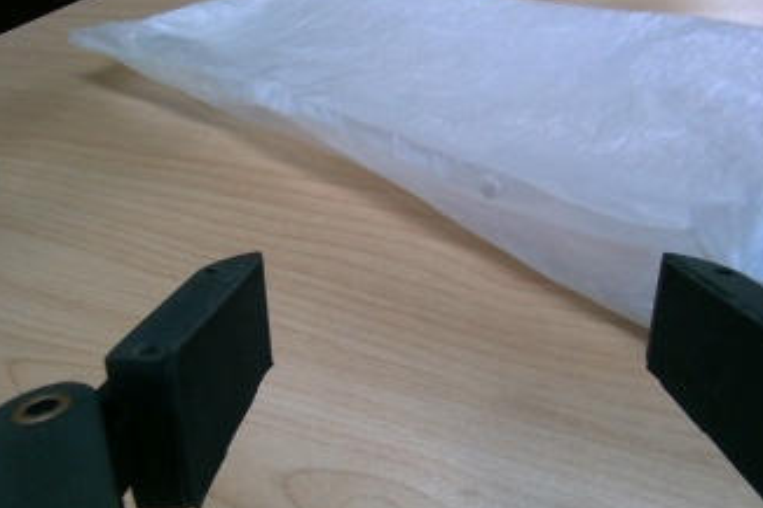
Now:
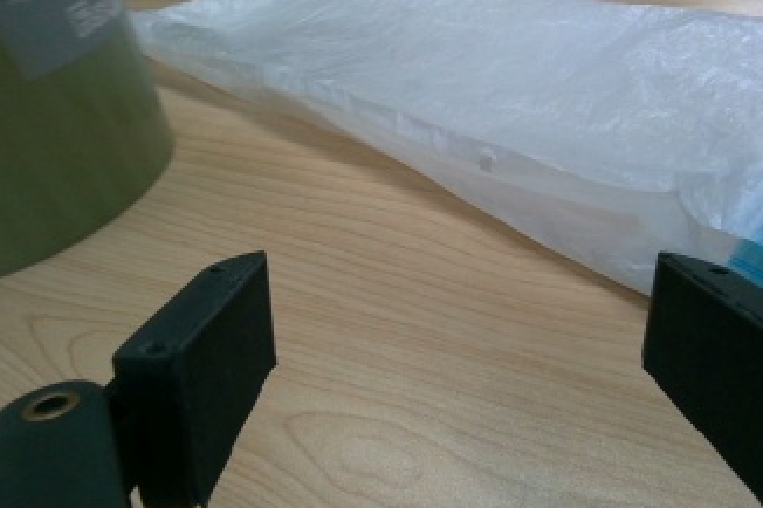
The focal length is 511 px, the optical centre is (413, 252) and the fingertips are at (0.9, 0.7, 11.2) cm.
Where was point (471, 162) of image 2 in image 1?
[472, 189]
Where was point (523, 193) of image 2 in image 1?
[528, 222]
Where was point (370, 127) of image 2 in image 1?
[365, 149]
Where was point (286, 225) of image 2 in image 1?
[280, 256]
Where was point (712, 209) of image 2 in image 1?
[730, 244]
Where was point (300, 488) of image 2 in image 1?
out of view
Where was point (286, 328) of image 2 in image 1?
[282, 373]
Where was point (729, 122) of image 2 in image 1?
[739, 141]
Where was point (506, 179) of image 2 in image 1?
[510, 207]
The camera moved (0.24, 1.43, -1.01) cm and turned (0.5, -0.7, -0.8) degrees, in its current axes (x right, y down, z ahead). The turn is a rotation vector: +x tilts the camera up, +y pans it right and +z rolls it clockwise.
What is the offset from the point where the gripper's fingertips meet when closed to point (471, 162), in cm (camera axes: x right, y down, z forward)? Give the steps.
Match in image 1: (472, 189)
Lens distortion: small
With the camera's turn undone = (472, 189) rotated by (-0.5, 0.7, 0.8) degrees = (479, 194)
Parallax in y = 194 - 162 = 32 px
Pixels from centre = 194 - 252 = -58 px
Depth = (focal length * move down - pixels from centre * move ahead) / parallax = (511 * 1.43 - (-58) * (-1.01)) / 32 = (730.73 - 58.58) / 32 = 672.15 / 32 = 21.0 cm
Right of the camera = (x - centre x) * depth / focal length = (471 - 413) * 21.0 / 511 = 2.4 cm
Down from the camera = (y - centre y) * depth / focal length = (162 - 252) * 21.0 / 511 = -3.7 cm
From the fingertips = (right, down, depth) - fingertips = (2.4, -3.7, 21.0) - (0.9, 0.7, 11.2) = (1.5, -4.4, 9.8) cm
Between the fingers? no
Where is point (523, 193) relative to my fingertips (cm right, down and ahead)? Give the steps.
Match in image 1: (528, 222)
Lens distortion: small
With the camera's turn undone = (528, 222) rotated by (-0.5, 0.7, 0.8) degrees = (535, 228)
Parallax in y = 228 - 193 = 35 px
Pixels from centre = 228 - 252 = -24 px
Depth = (focal length * move down - pixels from centre * move ahead) / parallax = (511 * 1.43 - (-24) * (-1.01)) / 35 = (730.73 - 24.24) / 35 = 706.49 / 35 = 20.2 cm
Right of the camera = (x - centre x) * depth / focal length = (523 - 413) * 20.2 / 511 = 4.3 cm
Down from the camera = (y - centre y) * depth / focal length = (193 - 252) * 20.2 / 511 = -2.3 cm
From the fingertips = (right, down, depth) - fingertips = (4.3, -2.3, 20.2) - (0.9, 0.7, 11.2) = (3.4, -3.0, 9.0) cm
Between the fingers? no
